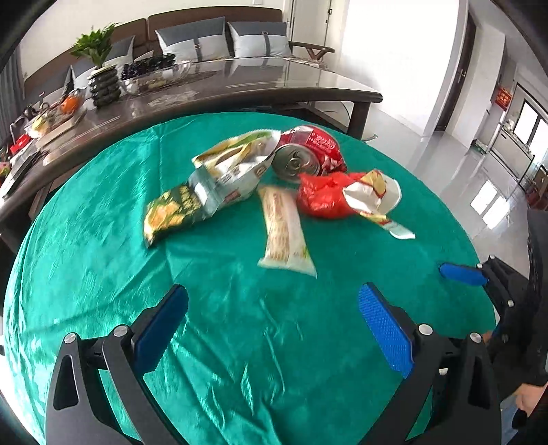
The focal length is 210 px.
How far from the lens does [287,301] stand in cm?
14.7

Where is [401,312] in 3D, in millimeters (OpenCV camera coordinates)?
(56, 39, 75)

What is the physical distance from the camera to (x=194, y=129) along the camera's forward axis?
1.020 ft

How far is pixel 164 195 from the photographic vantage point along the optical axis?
0.569 feet

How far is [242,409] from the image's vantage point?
91 millimetres

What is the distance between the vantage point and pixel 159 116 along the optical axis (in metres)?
0.313

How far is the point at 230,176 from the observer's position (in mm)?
179

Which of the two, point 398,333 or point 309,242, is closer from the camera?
point 398,333

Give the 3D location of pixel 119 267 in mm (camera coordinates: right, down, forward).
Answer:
(-138, 39, 148)

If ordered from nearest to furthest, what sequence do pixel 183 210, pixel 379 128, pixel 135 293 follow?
pixel 135 293
pixel 183 210
pixel 379 128

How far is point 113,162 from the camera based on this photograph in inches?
9.91

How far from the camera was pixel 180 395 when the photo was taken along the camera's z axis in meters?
0.092

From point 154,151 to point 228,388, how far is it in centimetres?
30.6

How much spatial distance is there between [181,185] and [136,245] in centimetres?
7.1

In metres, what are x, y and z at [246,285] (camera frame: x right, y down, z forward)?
(-0.021, 0.047, 0.153)

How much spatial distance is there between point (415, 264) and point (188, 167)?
280 millimetres

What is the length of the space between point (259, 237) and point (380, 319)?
0.403 feet

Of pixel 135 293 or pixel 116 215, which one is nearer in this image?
pixel 135 293

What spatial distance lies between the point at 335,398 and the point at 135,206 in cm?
25.3

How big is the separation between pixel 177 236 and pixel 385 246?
197 millimetres

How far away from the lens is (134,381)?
0.122 feet

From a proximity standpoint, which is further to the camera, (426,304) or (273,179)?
(273,179)

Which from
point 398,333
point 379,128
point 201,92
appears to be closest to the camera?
point 398,333
